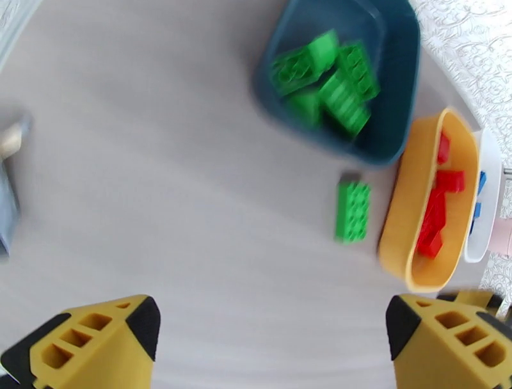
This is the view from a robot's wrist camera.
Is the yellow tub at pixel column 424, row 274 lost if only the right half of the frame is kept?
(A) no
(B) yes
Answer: (A)
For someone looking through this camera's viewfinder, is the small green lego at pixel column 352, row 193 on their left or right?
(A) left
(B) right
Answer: (B)
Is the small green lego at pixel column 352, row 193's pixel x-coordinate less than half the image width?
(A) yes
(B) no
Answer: (B)
